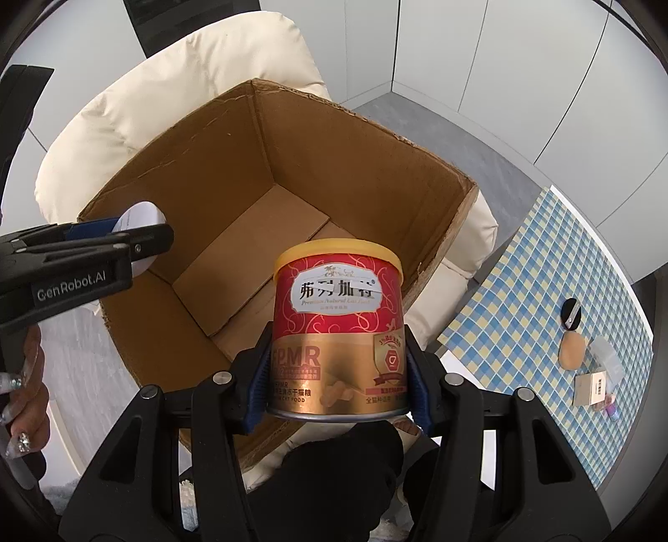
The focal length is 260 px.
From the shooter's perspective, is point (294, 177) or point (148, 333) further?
point (294, 177)

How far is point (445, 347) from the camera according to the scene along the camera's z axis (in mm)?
290

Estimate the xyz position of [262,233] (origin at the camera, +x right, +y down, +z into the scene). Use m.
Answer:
(-0.114, -0.049, 0.399)

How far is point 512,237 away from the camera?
34.5 cm

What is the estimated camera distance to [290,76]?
0.325 meters

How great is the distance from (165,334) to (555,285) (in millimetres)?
540

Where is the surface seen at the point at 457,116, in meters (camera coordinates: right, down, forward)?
(0.626, -0.752, 1.049)

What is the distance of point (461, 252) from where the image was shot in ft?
1.135

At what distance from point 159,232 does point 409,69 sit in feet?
4.708

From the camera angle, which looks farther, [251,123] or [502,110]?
[502,110]

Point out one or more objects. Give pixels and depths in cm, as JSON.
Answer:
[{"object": "cat food can", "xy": [339, 325], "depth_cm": 8.0}]

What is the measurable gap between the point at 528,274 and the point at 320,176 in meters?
0.344

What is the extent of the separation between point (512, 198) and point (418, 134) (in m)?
0.524

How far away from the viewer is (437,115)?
1.130m

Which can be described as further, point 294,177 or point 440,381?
point 294,177

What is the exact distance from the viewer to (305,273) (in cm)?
8.9

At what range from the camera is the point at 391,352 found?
8.2 centimetres

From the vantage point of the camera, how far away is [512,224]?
85.7cm
